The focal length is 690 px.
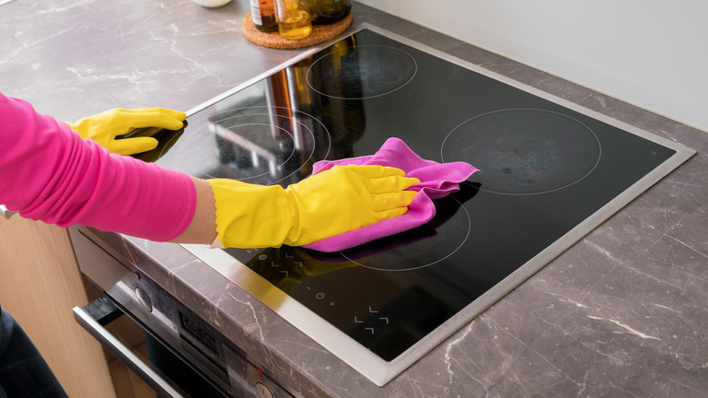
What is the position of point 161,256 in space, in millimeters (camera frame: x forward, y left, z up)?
(979, 272, -81)

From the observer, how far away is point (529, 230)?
965mm

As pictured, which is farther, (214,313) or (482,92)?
(482,92)

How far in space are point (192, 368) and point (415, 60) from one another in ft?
2.35

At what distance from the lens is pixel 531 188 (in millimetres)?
1045

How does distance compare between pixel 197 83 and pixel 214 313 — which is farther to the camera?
pixel 197 83

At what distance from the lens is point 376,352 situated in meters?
0.80

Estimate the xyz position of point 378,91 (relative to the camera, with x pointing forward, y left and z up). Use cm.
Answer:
(130, -5, 20)

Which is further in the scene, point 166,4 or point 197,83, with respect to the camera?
point 166,4

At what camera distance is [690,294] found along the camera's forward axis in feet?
2.81

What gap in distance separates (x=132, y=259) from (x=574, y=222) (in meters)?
0.65

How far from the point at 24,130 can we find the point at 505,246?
2.00ft

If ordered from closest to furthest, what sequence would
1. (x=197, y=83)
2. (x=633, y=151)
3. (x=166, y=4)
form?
1. (x=633, y=151)
2. (x=197, y=83)
3. (x=166, y=4)

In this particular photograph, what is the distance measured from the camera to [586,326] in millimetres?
827

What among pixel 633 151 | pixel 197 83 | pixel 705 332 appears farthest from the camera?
pixel 197 83

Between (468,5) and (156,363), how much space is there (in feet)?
2.93

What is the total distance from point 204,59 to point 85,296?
528 mm

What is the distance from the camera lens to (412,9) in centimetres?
148

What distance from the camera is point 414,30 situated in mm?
1458

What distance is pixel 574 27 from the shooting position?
4.04ft

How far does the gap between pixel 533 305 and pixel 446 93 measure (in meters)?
0.52

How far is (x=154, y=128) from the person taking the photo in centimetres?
120

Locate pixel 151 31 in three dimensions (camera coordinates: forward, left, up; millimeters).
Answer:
(1533, 448, 370)
